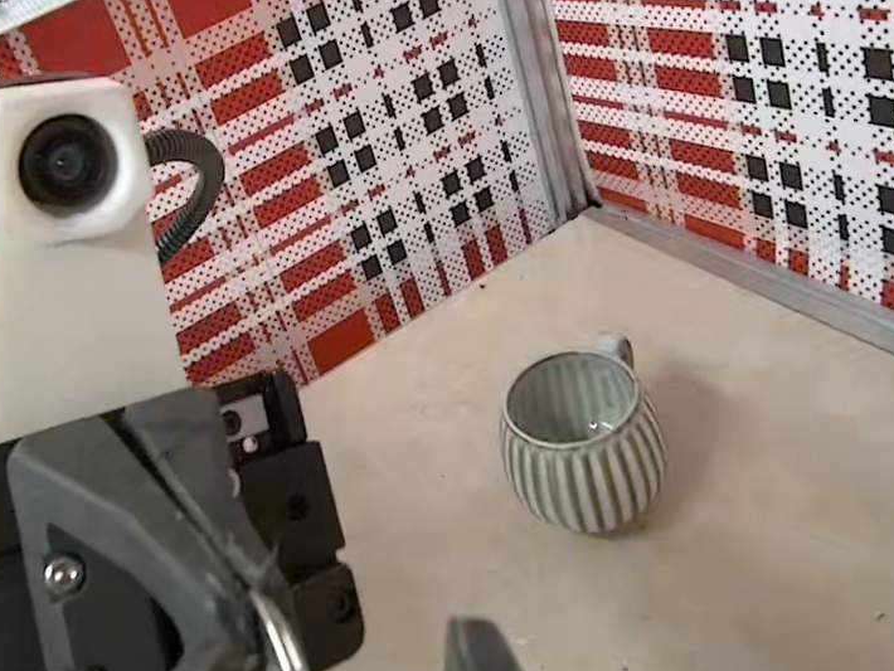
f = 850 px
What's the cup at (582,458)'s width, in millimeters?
96 millimeters
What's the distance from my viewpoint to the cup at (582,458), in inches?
20 inches
